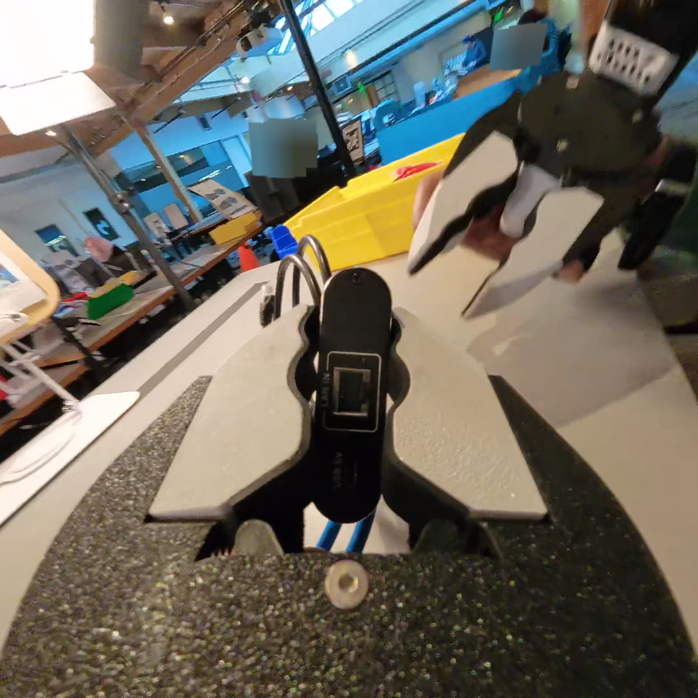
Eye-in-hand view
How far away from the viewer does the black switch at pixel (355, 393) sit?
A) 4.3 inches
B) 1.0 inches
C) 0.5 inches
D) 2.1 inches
A)
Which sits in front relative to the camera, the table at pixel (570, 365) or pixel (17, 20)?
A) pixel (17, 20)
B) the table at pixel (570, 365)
B)
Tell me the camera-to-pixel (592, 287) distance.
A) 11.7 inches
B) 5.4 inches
A)
